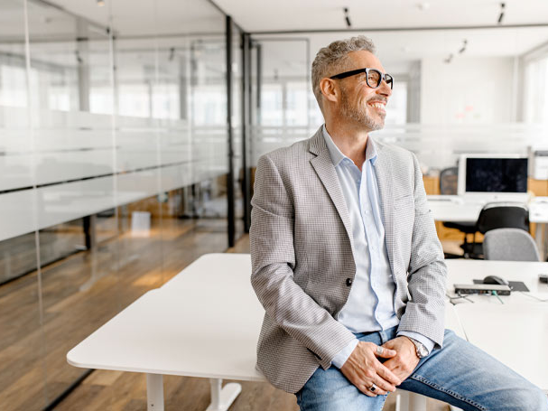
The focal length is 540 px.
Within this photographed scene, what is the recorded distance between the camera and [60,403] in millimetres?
2872

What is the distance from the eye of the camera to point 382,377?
148 cm

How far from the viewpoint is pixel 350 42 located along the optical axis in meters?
1.72

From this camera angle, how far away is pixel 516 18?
21.3ft

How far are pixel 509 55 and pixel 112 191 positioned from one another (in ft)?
18.3

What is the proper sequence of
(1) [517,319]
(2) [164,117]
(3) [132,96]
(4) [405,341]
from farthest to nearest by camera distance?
(2) [164,117]
(3) [132,96]
(1) [517,319]
(4) [405,341]

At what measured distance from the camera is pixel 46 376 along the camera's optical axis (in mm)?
2818

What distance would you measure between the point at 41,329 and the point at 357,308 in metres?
1.88

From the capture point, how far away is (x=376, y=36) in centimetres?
722

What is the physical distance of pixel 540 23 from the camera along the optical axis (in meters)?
6.72

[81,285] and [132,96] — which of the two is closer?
[81,285]

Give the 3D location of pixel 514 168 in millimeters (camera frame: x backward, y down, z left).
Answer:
(-4860, -336, -2181)

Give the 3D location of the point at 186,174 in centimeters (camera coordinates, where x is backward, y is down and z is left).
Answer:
(-513, -29, 83)

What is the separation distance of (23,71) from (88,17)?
79 cm

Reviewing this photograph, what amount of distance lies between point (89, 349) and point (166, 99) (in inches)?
122

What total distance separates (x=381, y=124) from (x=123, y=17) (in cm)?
260

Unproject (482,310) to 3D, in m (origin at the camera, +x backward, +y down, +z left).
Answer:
(-2.09, 0.41, -0.81)

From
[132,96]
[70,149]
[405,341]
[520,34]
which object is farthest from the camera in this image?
[520,34]

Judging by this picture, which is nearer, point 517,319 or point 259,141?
point 517,319

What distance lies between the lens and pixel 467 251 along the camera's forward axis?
5.05 meters

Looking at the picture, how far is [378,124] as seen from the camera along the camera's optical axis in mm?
1712

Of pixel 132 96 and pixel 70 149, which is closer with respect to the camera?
pixel 70 149

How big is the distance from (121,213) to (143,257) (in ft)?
2.01
